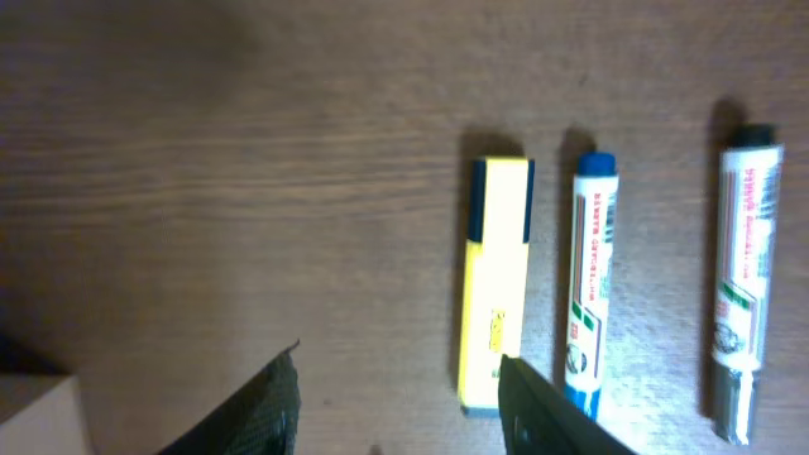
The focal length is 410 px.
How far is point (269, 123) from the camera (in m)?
0.171
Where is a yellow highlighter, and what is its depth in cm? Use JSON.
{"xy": [498, 229], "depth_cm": 16.2}
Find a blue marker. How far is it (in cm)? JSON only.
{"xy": [597, 175], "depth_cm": 15.7}
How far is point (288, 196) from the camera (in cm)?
17.8
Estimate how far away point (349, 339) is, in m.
0.193
